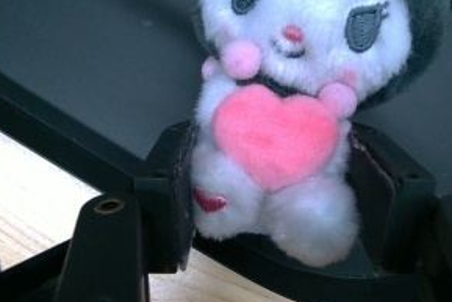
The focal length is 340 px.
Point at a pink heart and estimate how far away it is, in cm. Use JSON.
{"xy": [276, 132], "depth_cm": 7.2}
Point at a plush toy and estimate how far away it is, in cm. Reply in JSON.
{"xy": [321, 17], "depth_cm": 7.1}
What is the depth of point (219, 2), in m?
0.077
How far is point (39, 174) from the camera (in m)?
0.138
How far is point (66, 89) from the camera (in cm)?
13.7
